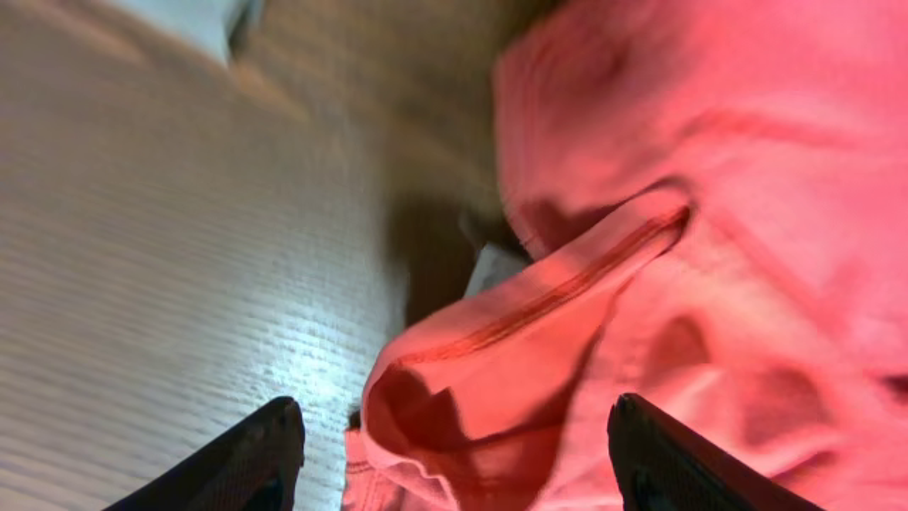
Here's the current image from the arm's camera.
Query: up or down in the picture so the gripper points at the red cloth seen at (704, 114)
Result: up
Query: lateral offset of the red cloth from the gripper fingers? A rough figure will do. Write numbers in words.
Result: right by four inches
Query: Along the approach vector, what's the offset from the TCP to the red cloth? A rough figure will do. Write numbers in words.
Result: four inches
